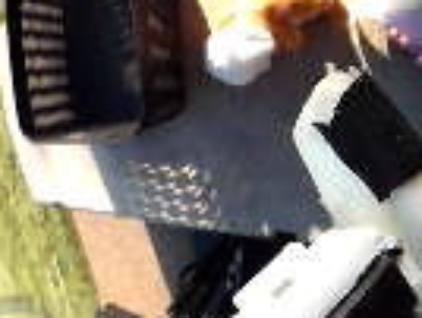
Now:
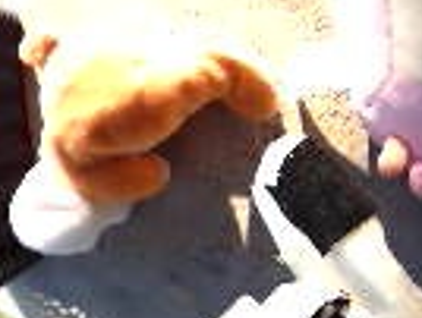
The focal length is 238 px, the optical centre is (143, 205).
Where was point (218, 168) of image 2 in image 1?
[319, 48]
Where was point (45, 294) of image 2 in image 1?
[155, 162]
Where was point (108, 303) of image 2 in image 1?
[226, 151]
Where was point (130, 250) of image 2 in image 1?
[258, 99]
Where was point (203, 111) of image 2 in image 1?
[311, 20]
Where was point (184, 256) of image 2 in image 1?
[296, 100]
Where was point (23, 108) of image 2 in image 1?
[177, 5]
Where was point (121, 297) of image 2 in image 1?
[240, 141]
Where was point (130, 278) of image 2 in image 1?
[253, 122]
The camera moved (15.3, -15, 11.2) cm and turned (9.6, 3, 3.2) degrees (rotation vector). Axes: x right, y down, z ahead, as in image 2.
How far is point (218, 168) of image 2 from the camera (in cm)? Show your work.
In image 1: (319, 48)
Lens distortion: too large to triangulate
Depth ≈ 15.8 cm
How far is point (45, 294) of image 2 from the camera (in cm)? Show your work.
In image 1: (155, 162)
Lens distortion: too large to triangulate
Depth ≈ 35.3 cm
